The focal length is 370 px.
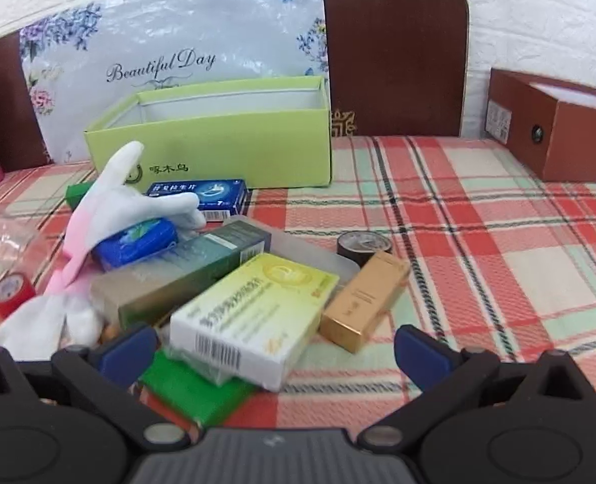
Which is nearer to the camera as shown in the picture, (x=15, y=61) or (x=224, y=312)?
(x=224, y=312)

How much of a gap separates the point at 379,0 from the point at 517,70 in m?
0.26

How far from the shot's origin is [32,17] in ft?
1.36

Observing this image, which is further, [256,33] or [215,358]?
[256,33]

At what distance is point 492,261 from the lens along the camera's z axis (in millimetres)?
306

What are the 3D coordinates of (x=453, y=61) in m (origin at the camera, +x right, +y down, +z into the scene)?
(0.230, -0.261, 0.467)

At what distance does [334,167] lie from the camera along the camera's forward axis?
446 mm

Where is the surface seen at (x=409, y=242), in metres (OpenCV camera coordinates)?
(0.102, 0.001, 0.332)

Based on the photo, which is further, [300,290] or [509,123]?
[509,123]

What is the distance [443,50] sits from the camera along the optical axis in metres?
0.46

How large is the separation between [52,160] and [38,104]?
4.26 inches

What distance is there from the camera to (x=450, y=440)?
54mm

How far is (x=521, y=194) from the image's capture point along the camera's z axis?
15.11 inches

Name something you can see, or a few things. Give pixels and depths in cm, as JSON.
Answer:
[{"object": "open light-green box", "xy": [216, 136], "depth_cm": 36.9}, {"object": "green box", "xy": [196, 388], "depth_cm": 19.8}, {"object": "white-and-yellow medicine box", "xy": [256, 317], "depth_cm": 20.4}, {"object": "gold box", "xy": [365, 300], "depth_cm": 24.9}, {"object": "brown box", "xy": [574, 131], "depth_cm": 35.7}]

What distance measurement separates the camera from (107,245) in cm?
25.2

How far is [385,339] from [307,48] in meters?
0.40

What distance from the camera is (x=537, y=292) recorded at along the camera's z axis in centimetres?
27.1

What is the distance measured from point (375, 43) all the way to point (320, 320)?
40.0 cm
